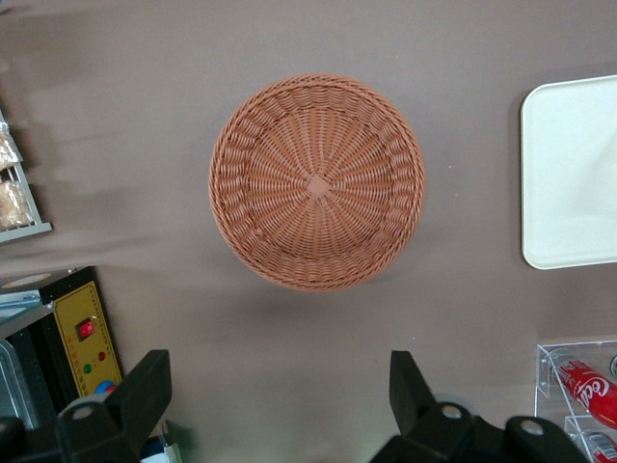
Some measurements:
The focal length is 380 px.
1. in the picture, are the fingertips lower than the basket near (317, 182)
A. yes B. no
A.
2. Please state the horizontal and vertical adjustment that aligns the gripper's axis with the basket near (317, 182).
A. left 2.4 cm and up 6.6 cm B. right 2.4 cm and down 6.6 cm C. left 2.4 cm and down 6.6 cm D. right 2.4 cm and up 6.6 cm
D.
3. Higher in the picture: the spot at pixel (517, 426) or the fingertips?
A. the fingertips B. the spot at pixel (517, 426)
A.
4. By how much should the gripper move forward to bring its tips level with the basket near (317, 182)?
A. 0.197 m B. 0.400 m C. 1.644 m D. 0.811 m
B.
